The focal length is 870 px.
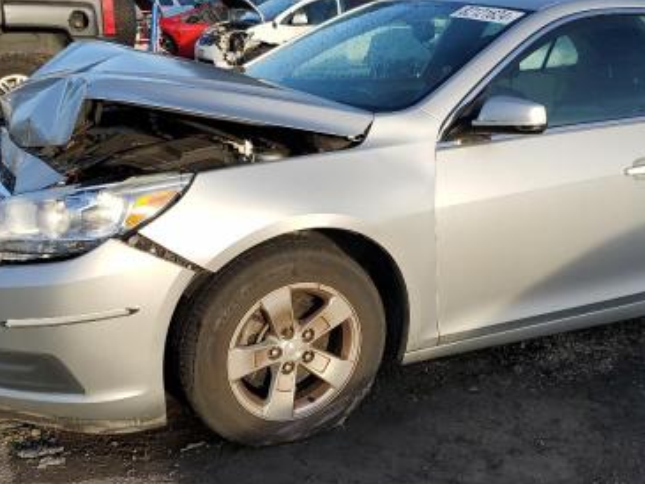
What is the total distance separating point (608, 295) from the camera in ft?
11.9

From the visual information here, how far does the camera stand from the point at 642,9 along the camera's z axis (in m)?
3.73

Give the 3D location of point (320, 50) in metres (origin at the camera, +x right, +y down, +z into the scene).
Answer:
(-0.01, -0.90, 4.12)

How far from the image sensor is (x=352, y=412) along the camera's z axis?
3.36m

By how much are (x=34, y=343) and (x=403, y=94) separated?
1595 millimetres

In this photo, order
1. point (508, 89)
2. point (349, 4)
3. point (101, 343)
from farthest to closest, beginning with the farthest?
point (349, 4) → point (508, 89) → point (101, 343)

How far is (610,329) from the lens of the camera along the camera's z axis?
4.29 metres

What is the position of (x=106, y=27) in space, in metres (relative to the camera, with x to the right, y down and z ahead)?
(-2.26, -2.27, 9.43)

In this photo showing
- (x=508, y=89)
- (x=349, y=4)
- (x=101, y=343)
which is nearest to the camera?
(x=101, y=343)

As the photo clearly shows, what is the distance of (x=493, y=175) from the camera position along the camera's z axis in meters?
3.22

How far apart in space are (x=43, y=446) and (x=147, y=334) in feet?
2.44

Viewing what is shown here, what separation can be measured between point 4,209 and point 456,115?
1582 millimetres

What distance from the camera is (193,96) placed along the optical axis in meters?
3.01

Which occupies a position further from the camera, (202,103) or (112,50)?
(112,50)

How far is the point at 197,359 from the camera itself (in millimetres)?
2883

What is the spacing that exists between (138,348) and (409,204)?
41.1 inches

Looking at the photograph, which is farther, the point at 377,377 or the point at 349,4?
the point at 349,4

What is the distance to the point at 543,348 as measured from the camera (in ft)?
13.2

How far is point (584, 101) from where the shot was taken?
3526 millimetres

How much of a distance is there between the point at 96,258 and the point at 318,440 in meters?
1.08

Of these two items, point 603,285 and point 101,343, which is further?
point 603,285

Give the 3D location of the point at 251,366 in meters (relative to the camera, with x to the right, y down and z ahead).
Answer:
(-0.24, 0.43, 3.01)

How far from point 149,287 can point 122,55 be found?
52.6 inches
